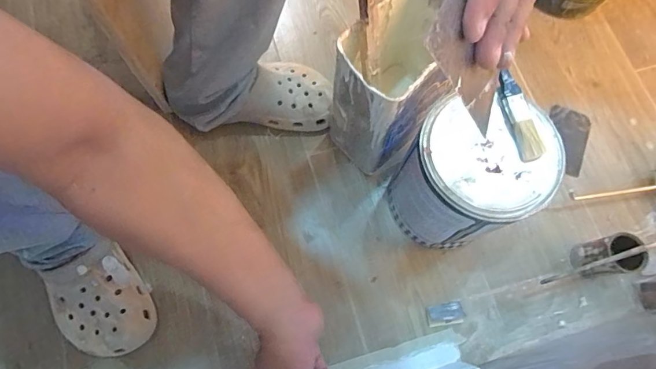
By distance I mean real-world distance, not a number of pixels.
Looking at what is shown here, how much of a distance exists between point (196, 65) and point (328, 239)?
31.6 centimetres

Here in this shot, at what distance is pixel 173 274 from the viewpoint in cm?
58.9

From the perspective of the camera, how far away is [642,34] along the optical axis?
0.762m

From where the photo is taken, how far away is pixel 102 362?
22.08 inches

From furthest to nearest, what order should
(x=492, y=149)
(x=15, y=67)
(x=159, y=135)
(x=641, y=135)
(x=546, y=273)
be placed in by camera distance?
1. (x=641, y=135)
2. (x=546, y=273)
3. (x=492, y=149)
4. (x=159, y=135)
5. (x=15, y=67)

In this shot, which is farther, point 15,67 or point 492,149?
point 492,149

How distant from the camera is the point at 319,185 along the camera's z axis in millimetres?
652

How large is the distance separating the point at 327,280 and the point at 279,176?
0.596ft

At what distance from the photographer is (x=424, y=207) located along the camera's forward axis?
0.493 metres

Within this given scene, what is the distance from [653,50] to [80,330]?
1.059 meters

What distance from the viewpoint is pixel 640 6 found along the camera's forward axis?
2.557 feet

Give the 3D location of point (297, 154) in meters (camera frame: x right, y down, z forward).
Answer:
(-0.051, -0.049, 0.664)

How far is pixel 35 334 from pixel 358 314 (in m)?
0.461

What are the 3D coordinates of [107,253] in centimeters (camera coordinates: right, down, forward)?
(-29.8, 9.4, 54.6)

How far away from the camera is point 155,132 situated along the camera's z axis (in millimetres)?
316

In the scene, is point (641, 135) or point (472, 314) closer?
point (472, 314)

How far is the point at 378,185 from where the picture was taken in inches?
25.56

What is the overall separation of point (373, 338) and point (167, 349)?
293 mm

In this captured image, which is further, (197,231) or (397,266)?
(397,266)

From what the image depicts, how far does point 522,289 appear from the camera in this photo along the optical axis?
1.997ft

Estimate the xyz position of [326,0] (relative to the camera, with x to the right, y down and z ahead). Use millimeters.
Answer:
(-3, -348, 760)

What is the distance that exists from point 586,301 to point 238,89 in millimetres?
607

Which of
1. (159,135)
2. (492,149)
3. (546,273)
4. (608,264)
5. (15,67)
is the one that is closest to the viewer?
(15,67)
